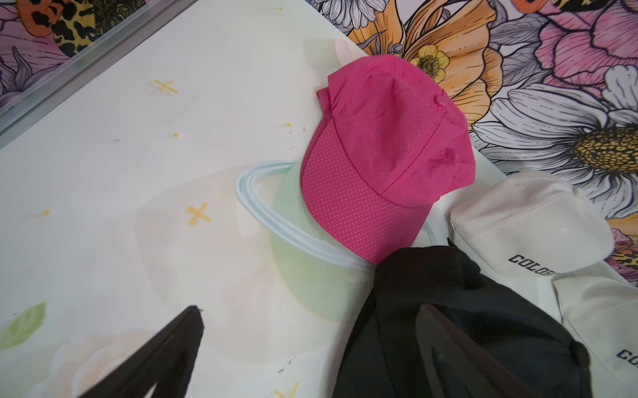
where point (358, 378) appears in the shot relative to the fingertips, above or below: Below
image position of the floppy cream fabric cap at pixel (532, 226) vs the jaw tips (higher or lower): Higher
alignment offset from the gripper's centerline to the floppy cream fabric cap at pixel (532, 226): Right 27.2cm and down 7.1cm
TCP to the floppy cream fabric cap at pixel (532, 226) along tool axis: 16.6cm
